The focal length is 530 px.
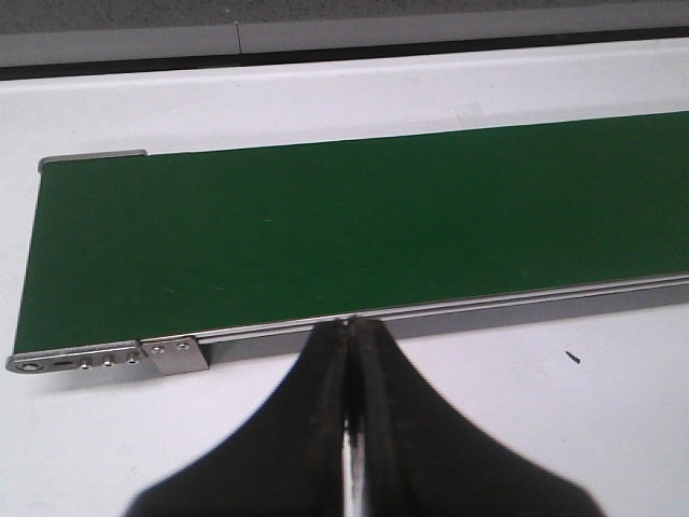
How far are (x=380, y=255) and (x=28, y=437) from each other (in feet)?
0.900

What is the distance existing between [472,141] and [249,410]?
0.274 meters

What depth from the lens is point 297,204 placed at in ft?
1.301

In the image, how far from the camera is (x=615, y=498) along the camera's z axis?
1.217 feet

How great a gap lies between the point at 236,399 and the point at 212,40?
13.86 inches

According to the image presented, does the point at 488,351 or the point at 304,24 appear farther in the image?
the point at 304,24

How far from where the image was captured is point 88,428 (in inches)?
14.69

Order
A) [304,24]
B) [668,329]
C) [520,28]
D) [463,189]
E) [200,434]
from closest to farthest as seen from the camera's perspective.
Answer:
[200,434] < [463,189] < [668,329] < [304,24] < [520,28]

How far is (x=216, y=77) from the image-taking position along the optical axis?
1.804 ft

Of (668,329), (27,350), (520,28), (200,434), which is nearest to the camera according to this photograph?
(27,350)

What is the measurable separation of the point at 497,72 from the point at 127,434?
0.495 metres

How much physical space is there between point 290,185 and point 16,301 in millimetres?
233

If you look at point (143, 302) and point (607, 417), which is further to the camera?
point (607, 417)

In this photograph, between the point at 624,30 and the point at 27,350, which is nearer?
the point at 27,350

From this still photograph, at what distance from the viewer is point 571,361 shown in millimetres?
420

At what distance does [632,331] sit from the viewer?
1.430ft

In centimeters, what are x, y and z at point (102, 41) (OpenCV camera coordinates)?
(-23.4, -18.6, 51.4)

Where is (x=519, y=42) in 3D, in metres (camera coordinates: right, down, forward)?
(0.197, -0.218, 0.604)

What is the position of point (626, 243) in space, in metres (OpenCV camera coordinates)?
(0.208, 0.007, 0.394)

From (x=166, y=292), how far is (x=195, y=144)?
0.196m

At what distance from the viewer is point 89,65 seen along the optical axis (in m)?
0.543

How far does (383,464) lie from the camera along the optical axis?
71mm

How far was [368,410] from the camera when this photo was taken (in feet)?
0.278
